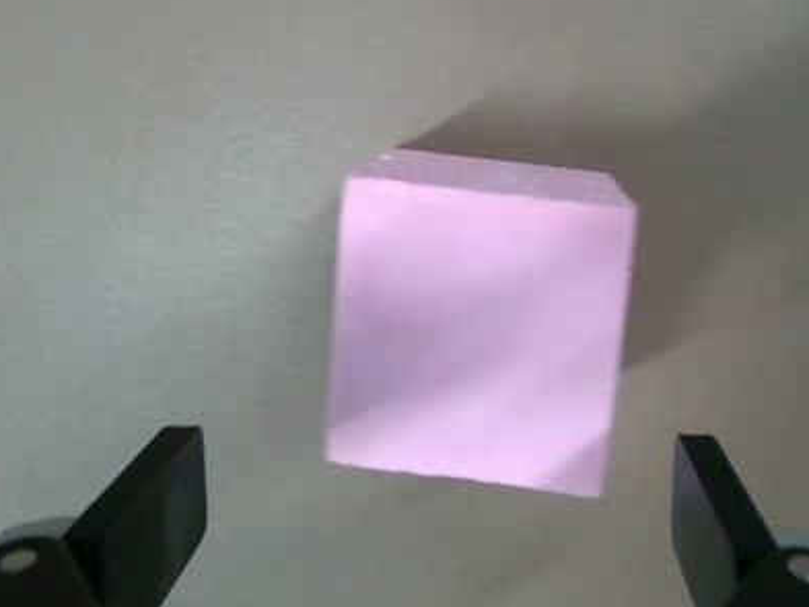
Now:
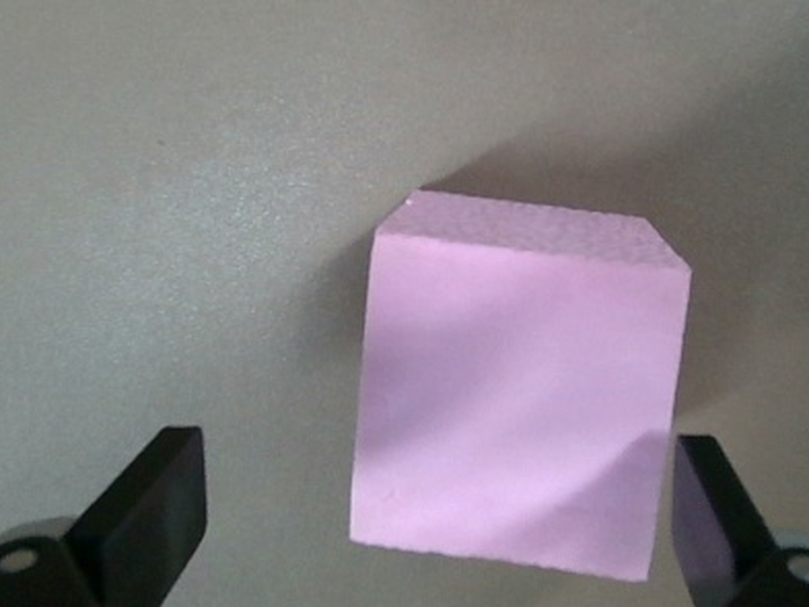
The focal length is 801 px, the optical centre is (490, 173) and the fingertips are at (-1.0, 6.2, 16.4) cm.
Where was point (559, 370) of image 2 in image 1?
[516, 302]
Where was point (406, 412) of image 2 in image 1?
[376, 341]
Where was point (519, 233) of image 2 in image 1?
[482, 180]
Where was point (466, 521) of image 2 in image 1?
[433, 443]
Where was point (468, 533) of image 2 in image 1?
[435, 454]
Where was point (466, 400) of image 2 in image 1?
[431, 329]
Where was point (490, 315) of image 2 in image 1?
[453, 251]
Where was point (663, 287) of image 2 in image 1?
[611, 224]
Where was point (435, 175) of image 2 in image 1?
[412, 135]
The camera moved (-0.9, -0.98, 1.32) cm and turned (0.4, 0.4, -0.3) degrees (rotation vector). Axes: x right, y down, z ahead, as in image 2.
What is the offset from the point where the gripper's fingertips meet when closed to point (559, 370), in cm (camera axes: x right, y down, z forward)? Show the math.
Same point in image 1: (516, 302)
Lens distortion: small
Without the rotation = (516, 302) rotated by (-0.4, -0.4, 0.3) degrees = (510, 308)
Shift in y = 308 - 370 = -62 px
Pixels from centre = 308 - 173 = 135 px
Depth = (focal length * move down - pixels from centre * move ahead) / shift = (801 * (-0.98) - 135 * 1.32) / (-62) = (-784.98 - 178.2) / (-62) = -963.18 / (-62) = 15.5 cm
Right of the camera = (x - centre x) * depth / focal length = (559 - 490) * 15.5 / 801 = 1.3 cm
Down from the camera = (y - centre y) * depth / focal length = (370 - 173) * 15.5 / 801 = 3.8 cm
Offset = (right, down, depth) - fingertips = (1.3, 3.8, 15.5) - (-1.0, 6.2, 16.4) = (2.3, -2.4, -0.9) cm
Is that point where the fingertips would close? no
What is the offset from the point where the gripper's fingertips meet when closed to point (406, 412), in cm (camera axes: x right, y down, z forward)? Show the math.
Same point in image 1: (376, 341)
Lens distortion: small
Without the rotation = (376, 341) rotated by (-0.4, -0.4, 0.3) degrees = (369, 346)
Shift in y = 346 - 412 = -66 px
Pixels from centre = 346 - 173 = 173 px
Depth = (focal length * move down - pixels from centre * move ahead) / shift = (801 * (-0.98) - 173 * 1.32) / (-66) = (-784.98 - 228.36) / (-66) = -1013.34 / (-66) = 15.4 cm
Right of the camera = (x - centre x) * depth / focal length = (406 - 490) * 15.4 / 801 = -1.6 cm
Down from the camera = (y - centre y) * depth / focal length = (412 - 173) * 15.4 / 801 = 4.6 cm
Offset = (right, down, depth) - fingertips = (-1.6, 4.6, 15.4) - (-1.0, 6.2, 16.4) = (-0.6, -1.6, -1.0) cm
Is that point where the fingertips would close? maybe
